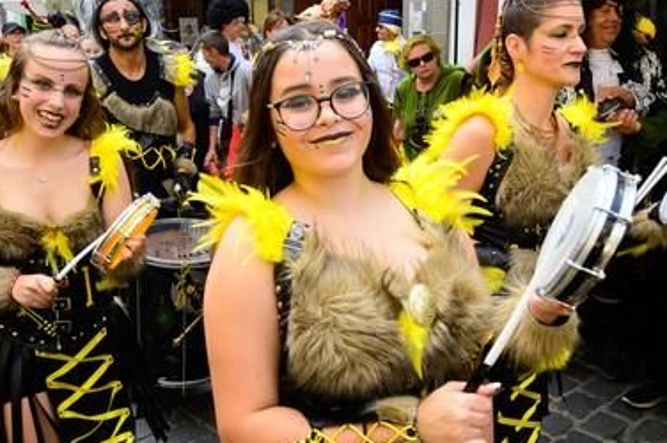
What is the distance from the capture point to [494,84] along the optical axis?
10.8 ft

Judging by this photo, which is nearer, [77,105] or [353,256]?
[353,256]

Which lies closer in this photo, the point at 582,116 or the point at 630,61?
the point at 582,116

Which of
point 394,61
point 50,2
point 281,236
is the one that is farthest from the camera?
point 50,2

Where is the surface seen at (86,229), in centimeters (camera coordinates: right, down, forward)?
(-87, 3, 250)

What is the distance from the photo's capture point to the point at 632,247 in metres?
2.26

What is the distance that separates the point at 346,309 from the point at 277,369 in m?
0.21

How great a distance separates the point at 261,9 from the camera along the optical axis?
13.2 meters

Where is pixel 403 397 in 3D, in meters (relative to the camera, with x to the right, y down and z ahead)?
(0.16, 0.39, 1.59)

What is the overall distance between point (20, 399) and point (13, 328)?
25cm

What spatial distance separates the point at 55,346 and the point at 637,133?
12.1 feet

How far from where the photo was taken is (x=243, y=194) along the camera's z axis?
168 cm

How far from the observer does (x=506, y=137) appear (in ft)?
8.80

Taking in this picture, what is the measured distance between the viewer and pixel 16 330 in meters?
2.43

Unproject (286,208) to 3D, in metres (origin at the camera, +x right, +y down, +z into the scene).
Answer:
(-0.11, -0.03, 1.70)

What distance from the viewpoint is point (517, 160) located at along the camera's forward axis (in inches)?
106

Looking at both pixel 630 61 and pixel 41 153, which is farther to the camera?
pixel 630 61

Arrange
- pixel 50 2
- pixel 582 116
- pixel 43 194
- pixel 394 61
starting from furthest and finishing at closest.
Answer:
pixel 50 2, pixel 394 61, pixel 582 116, pixel 43 194

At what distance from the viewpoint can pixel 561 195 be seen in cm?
272

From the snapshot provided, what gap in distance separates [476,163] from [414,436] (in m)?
1.37

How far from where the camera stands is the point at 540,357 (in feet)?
5.80

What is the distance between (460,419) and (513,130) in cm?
161

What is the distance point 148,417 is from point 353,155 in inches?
61.7
